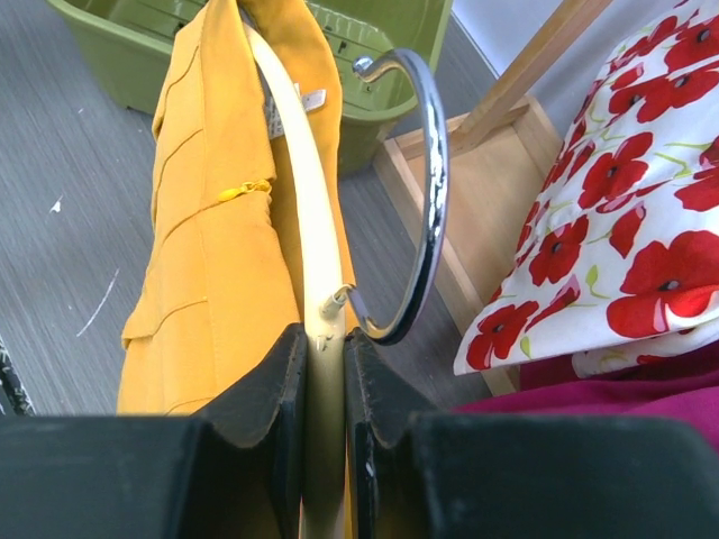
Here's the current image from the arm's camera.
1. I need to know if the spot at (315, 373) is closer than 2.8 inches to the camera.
no
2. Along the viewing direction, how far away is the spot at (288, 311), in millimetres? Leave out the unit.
172
